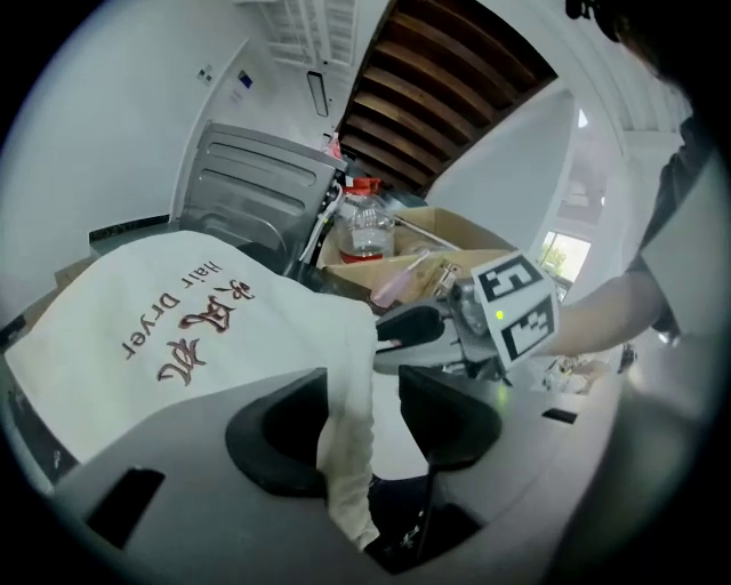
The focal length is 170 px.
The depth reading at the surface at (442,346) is 0.147 m.
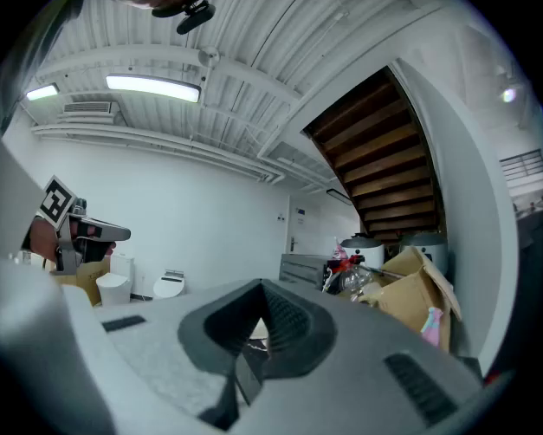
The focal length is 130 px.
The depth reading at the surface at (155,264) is 1.503 m.
